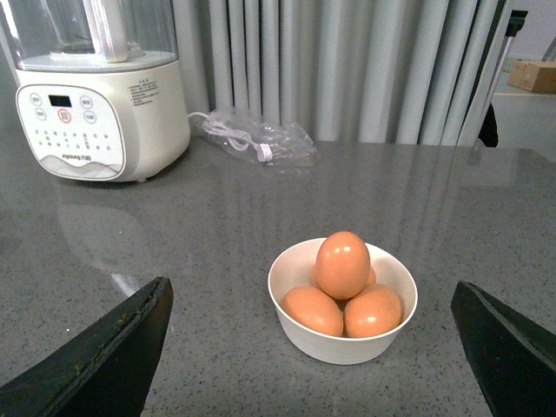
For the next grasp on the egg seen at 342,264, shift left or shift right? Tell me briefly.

right

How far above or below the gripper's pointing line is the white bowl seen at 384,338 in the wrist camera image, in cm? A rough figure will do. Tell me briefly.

Roughly 13cm down.

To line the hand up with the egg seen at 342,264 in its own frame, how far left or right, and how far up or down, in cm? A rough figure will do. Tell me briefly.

Shift 4cm right and 9cm down.

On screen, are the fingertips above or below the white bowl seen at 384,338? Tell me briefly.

In the frame, the fingertips are above the white bowl seen at 384,338.

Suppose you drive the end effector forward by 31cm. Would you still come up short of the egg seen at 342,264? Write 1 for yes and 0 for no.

0

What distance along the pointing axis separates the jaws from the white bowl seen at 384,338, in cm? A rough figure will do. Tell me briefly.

Estimated 9cm.

